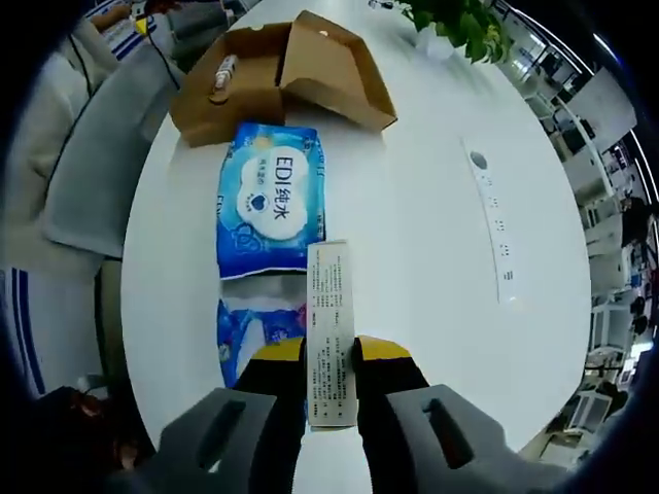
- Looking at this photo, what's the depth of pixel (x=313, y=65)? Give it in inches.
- 9.7 inches
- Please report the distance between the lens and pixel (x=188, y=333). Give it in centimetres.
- 20.5 centimetres
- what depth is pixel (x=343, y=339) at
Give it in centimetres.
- 11.3 centimetres
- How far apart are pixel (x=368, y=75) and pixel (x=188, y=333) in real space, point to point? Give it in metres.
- 0.486 metres
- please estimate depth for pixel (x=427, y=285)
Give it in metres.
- 0.245 metres
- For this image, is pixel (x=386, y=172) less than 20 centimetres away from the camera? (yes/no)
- no
